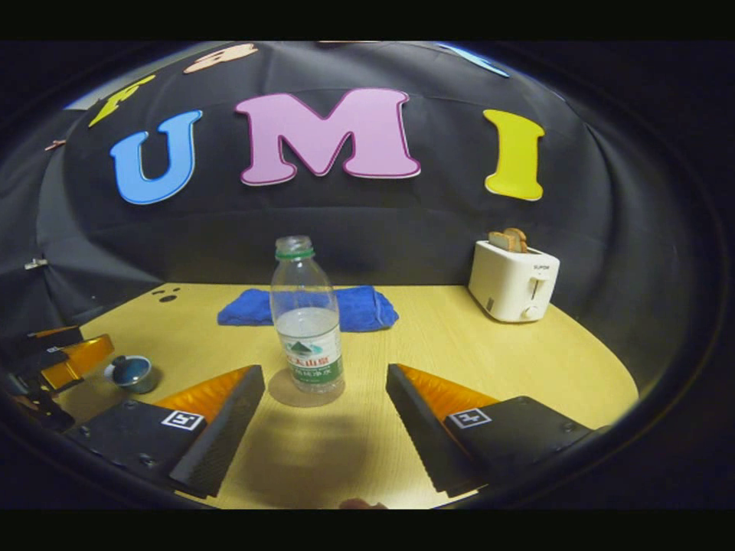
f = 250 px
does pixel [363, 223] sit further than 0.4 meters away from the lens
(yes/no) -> yes
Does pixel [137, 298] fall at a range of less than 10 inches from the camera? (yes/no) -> no
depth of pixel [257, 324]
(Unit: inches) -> approx. 16.4 inches
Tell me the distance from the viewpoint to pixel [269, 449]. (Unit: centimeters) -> approx. 17.2 centimeters
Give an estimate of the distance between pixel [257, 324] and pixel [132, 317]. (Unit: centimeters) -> approx. 36.6 centimeters
